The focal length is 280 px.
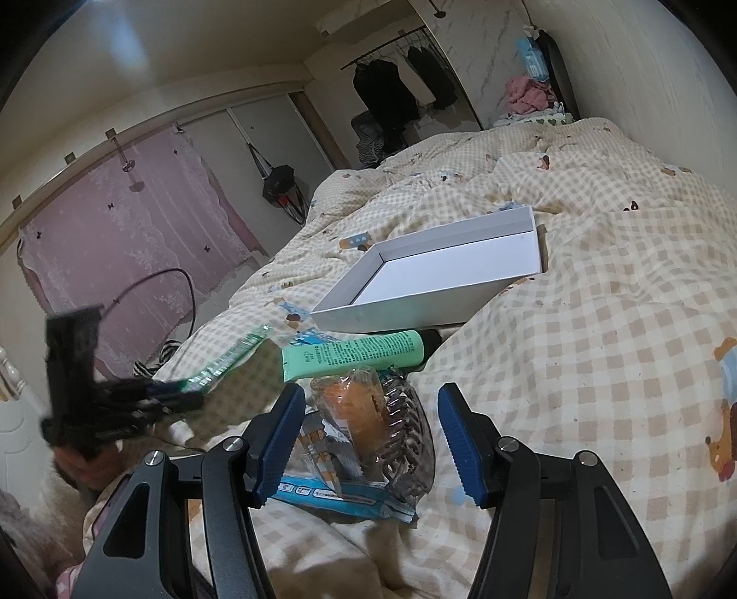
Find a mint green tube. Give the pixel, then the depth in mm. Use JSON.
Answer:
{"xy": [355, 355], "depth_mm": 243}

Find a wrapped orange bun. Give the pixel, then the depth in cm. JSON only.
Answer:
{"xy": [355, 406], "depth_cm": 18.2}

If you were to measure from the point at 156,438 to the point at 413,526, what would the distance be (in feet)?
0.87

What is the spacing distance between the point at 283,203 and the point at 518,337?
2.21 m

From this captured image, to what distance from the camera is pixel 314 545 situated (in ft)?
0.32

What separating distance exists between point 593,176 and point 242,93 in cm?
249.9

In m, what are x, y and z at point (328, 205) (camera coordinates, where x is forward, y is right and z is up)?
(0.998, -0.162, 0.409)

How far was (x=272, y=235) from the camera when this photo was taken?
2008 mm

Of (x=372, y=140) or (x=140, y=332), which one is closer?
(x=140, y=332)

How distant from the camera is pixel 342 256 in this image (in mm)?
522

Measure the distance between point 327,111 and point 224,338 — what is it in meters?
3.05

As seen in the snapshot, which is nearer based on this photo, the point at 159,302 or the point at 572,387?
the point at 572,387

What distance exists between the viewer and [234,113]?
1.69 meters

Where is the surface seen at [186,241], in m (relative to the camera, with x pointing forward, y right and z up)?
(1.442, -1.141, 0.451)

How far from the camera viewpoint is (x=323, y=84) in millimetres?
2181

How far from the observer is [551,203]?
0.31 m

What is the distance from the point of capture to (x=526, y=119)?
0.91 m

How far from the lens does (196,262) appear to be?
1501 millimetres
